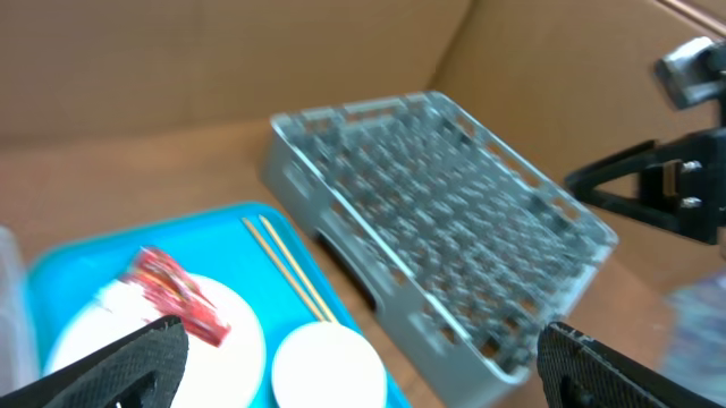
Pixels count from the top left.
fingertip-to-red snack wrapper at (172, 292) distance	37.5 centimetres
